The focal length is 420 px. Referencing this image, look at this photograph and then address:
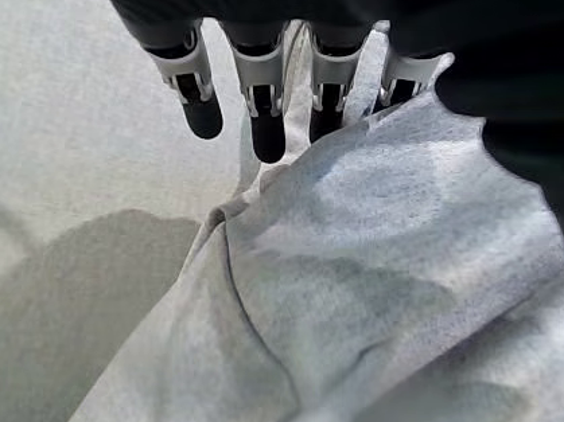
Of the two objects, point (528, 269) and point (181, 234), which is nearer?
point (528, 269)

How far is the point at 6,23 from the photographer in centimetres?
21.4

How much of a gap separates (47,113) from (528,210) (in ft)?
0.716

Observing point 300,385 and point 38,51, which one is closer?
point 300,385

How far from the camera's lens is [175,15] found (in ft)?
0.266

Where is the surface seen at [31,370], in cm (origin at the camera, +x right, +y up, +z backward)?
(-11.6, -7.4, -20.1)

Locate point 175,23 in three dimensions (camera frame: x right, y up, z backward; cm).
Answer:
(-2.3, 4.1, -9.1)

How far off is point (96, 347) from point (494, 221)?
18.8cm

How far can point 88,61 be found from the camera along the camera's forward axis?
225 millimetres

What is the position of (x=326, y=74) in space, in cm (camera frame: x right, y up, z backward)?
(1.4, 4.3, -13.1)

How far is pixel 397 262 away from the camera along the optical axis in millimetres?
112

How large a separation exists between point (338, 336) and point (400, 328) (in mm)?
15

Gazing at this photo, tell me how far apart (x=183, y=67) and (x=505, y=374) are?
11.9 centimetres

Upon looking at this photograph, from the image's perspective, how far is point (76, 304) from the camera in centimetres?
21.0

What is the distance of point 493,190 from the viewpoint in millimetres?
117

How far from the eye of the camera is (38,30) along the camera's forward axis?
8.64 inches

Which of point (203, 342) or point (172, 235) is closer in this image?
point (203, 342)

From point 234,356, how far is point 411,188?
0.069 meters

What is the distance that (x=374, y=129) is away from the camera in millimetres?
129

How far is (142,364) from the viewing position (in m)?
0.144

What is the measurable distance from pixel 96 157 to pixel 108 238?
0.140 feet
